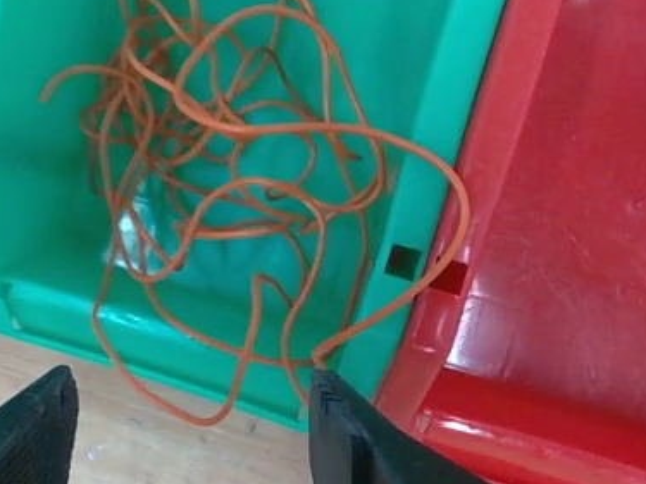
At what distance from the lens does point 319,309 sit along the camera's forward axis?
0.780 ft

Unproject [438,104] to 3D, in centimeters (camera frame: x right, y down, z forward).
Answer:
(2.4, -2.9, 16.3)

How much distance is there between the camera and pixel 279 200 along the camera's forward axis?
239mm

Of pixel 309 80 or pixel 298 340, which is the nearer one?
pixel 298 340

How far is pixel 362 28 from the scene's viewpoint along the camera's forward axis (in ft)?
0.784

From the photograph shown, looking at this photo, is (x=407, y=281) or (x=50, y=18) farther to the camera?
(x=50, y=18)

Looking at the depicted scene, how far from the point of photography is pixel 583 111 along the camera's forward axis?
0.773ft

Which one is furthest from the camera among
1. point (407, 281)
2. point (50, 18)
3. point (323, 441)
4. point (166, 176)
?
point (166, 176)

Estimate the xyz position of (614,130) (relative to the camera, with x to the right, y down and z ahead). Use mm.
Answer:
(85, -33, 235)

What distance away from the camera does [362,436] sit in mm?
103

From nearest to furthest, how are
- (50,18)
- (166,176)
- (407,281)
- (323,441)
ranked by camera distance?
1. (323,441)
2. (407,281)
3. (50,18)
4. (166,176)

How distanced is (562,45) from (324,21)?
0.071 m

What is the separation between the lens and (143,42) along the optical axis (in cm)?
23.7

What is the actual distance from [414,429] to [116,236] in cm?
10.3

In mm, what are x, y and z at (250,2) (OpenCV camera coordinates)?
(-24, -76, 240)

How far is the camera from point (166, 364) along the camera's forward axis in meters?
0.207

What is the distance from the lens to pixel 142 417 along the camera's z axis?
0.248m

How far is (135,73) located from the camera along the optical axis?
231 mm

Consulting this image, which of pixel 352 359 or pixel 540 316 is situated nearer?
pixel 352 359

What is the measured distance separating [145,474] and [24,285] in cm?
8.6

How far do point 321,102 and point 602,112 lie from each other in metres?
0.083

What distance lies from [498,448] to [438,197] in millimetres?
75

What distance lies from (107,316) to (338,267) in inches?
2.97
